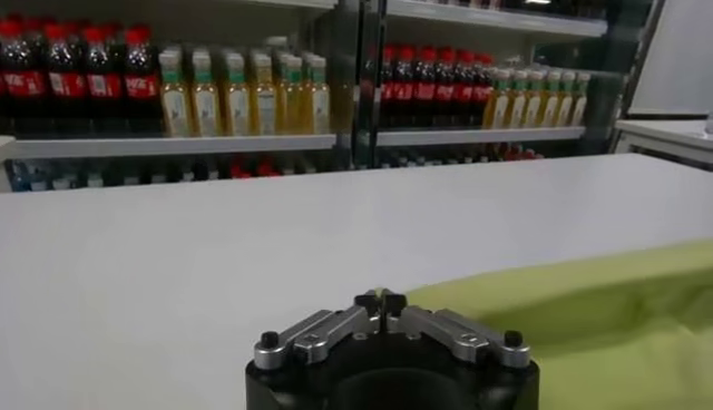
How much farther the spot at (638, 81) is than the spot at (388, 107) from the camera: 1105mm.
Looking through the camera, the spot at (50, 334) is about 228mm away.
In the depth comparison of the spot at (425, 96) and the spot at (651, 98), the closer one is the spot at (425, 96).
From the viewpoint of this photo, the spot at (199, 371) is 211mm away.
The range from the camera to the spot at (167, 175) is 1068mm.
